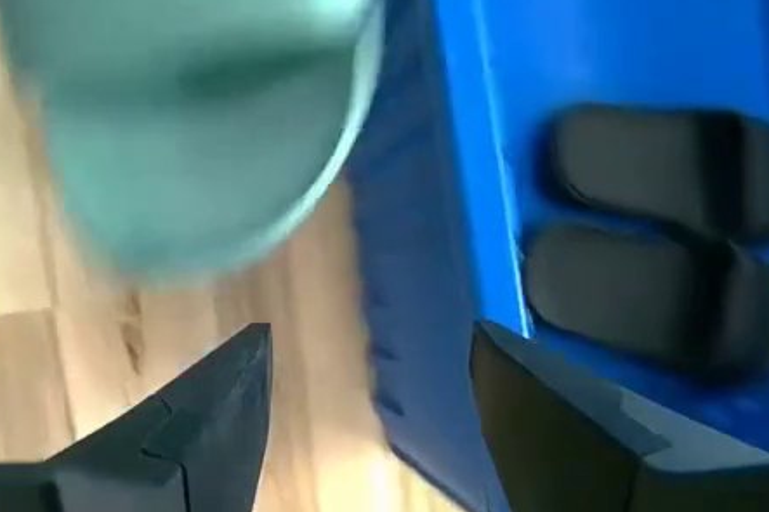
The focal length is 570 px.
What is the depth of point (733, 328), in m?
0.408
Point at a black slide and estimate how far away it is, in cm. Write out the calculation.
Location: (702, 170)
Edges: (681, 226), (688, 112)
Size in the image = √((688 − 681)² + (226 − 112)²) = 114 px
Real size ≈ 9.1 cm
Distance from the camera = focal length × real size ÷ size in the image = 570 × 9.1 ÷ 114 = 45.5 cm
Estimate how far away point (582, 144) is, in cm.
40.2
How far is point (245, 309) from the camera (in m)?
0.362
